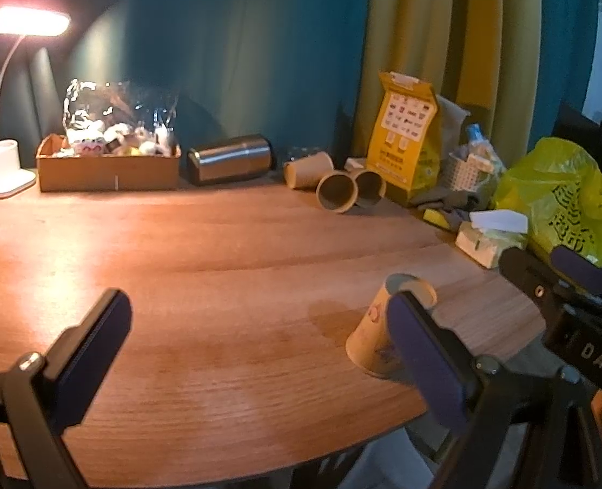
Measured in 3D, the distance from the point at [19, 123] to the point at [229, 446] is 62.1 centimeters.
For the point at [382, 375] versus the point at [19, 123], the deeper object is the point at [19, 123].
Between the point at [385, 122] and the point at [205, 267], the object deeper in the scene is the point at [385, 122].
